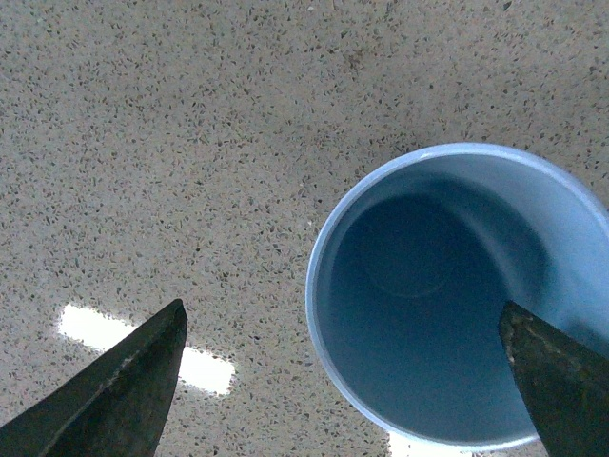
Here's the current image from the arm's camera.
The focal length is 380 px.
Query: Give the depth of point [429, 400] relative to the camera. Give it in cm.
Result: 10.9 cm.
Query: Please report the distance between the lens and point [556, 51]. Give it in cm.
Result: 18.2 cm.
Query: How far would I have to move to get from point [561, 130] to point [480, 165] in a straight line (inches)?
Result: 4.6 in.
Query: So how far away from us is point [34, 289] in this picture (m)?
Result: 0.224 m.
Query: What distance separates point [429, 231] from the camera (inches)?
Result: 7.6 in.
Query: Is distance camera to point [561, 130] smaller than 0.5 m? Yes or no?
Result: Yes.
